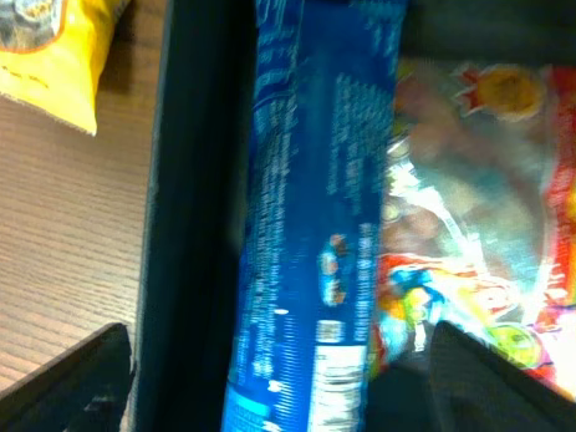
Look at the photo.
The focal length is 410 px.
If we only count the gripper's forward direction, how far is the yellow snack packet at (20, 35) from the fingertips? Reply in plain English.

11 centimetres from the fingertips.

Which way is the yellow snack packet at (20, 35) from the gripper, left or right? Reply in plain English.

Looks like left.

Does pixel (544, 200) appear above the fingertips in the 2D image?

Yes.

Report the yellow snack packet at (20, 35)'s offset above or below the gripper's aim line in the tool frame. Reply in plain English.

7 centimetres up.

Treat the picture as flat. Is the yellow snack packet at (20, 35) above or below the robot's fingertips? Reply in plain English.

In the picture, the yellow snack packet at (20, 35) is above the robot's fingertips.

